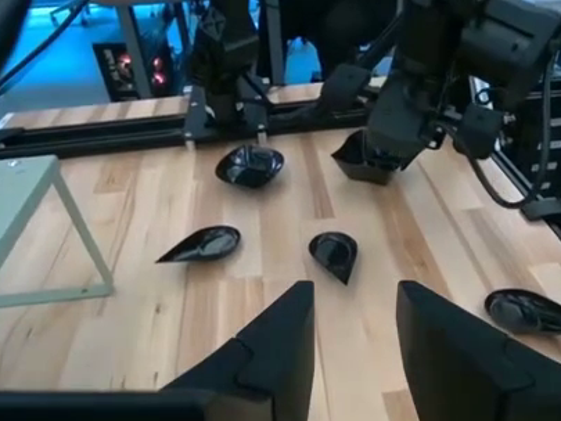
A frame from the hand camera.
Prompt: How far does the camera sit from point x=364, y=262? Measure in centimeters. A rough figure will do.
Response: 46cm

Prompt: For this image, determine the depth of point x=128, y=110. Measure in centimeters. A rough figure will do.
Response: 82cm

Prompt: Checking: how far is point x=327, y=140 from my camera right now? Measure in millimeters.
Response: 674mm

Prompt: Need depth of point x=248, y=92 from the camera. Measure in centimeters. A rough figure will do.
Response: 69cm

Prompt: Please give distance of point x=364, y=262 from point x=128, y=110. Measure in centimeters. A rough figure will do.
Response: 55cm

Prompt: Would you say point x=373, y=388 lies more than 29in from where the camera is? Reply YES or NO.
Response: NO

